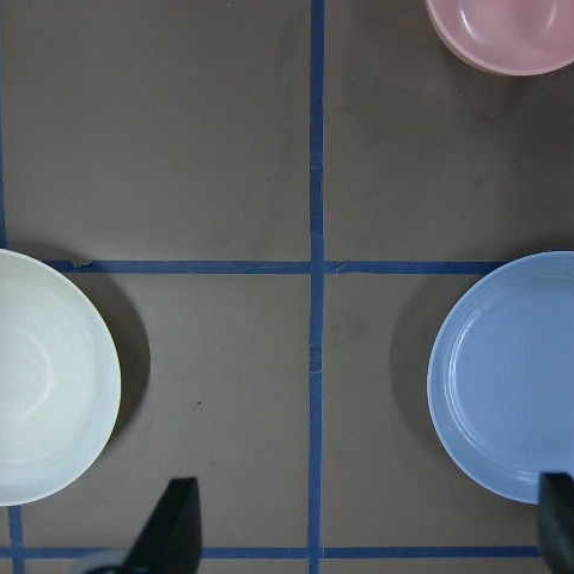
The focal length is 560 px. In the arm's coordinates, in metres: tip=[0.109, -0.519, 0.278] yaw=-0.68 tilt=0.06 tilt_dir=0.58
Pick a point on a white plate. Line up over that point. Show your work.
White plate: at (28, 355)
Going straight down, the gripper lands at: (334, 339)
Gap right in the picture ≈ -0.240 m
Gap up in the picture ≈ -0.005 m
Picture right, in the arm's axes = (cos(yaw), sin(yaw)) = (cos(-0.68), sin(-0.68)) = (0.778, -0.629)
Picture up, in the arm's axes = (-sin(yaw), cos(yaw)) = (0.629, 0.778)
Move = gap right × picture right + gap up × picture up = -0.240 × (0.778, -0.629) + (-0.005) × (0.629, 0.778) = (-0.190, 0.147) m
Target = tip + move = (0.109, -0.519) + (-0.190, 0.147) = (-0.081, -0.372) m
Distance to move = √((-0.190)² + 0.147²) = 0.240 m
Already lined up (within 0.02 m)? 0.240 ≥ 0.02, so no
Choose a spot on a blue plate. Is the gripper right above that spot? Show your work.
Blue plate: at (556, 367)
Going straight down, the gripper lands at: (334, 339)
Gap right in the picture ≈ 0.179 m
Gap up in the picture ≈ -0.027 m
Picture right, in the arm's axes = (cos(yaw), sin(yaw)) = (cos(-0.68), sin(-0.68)) = (0.778, -0.629)
Picture up, in the arm's axes = (-sin(yaw), cos(yaw)) = (0.629, 0.778)
Move = gap right × picture right + gap up × picture up = 0.179 × (0.778, -0.629) + (-0.027) × (0.629, 0.778) = (0.122, -0.134) m
Target = tip + move = (0.109, -0.519) + (0.122, -0.134) = (0.231, -0.653) m
Distance to move = √(0.122² + (-0.134)²) = 0.181 m
Lined up (within 0.02 m)? 0.181 ≥ 0.02, so no
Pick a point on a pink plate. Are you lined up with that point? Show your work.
Pink plate: at (501, 36)
Going straight down, the gripper lands at: (334, 339)
Gap right in the picture ≈ 0.131 m
Gap up in the picture ≈ 0.228 m
Picture right, in the arm's axes = (cos(yaw), sin(yaw)) = (cos(-0.68), sin(-0.68)) = (0.778, -0.629)
Picture up, in the arm's axes = (-sin(yaw), cos(yaw)) = (0.629, 0.778)
Move = gap right × picture right + gap up × picture up = 0.131 × (0.778, -0.629) + 0.228 × (0.629, 0.778) = (0.245, 0.095) m
Target = tip + move = (0.109, -0.519) + (0.245, 0.095) = (0.354, -0.424) m
Distance to move = √(0.245² + 0.095²) = 0.263 m
Lined up (within 0.02 m)? 0.263 ≥ 0.02, so no
